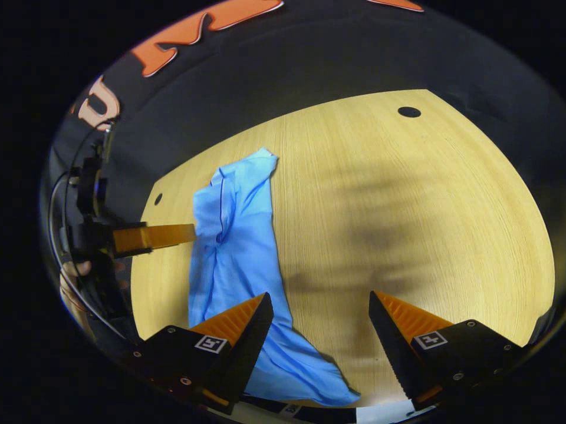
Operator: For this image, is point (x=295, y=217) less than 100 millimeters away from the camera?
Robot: no
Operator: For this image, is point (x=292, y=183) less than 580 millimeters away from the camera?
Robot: yes
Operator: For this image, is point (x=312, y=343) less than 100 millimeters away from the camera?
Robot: no
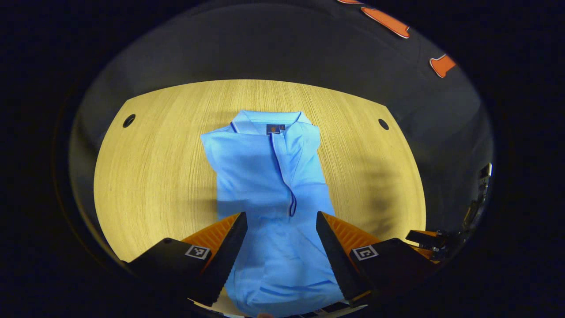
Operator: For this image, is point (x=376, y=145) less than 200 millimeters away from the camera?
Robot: no
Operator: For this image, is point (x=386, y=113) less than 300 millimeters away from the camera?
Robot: no
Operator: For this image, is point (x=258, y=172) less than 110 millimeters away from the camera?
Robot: no
